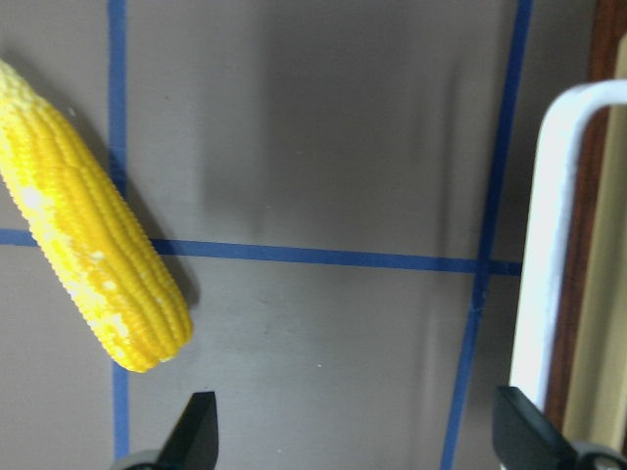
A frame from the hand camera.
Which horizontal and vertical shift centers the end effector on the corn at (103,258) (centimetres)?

left: 12.8, up: 3.6

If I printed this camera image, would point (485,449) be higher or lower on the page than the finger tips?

lower

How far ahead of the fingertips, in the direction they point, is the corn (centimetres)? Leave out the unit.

8.9

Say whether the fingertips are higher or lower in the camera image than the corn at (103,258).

lower

